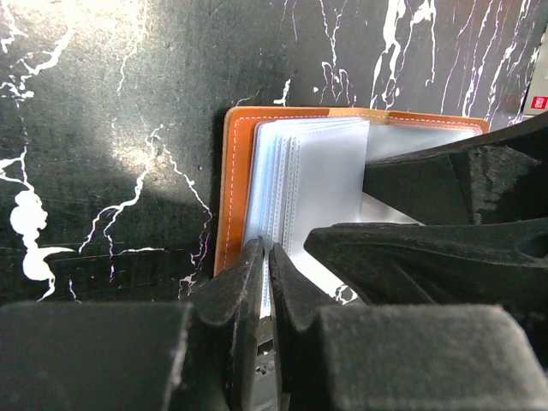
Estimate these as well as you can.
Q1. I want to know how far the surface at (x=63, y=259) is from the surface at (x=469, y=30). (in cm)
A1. about 27.9 cm

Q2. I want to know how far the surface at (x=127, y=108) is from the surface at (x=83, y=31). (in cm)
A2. about 2.2 cm

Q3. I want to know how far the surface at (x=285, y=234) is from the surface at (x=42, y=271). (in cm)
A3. about 9.2 cm

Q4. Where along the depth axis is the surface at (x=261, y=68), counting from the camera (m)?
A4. about 0.130 m

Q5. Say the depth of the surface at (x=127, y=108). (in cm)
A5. about 10.3 cm

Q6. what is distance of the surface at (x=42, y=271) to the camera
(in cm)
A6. about 10.1 cm

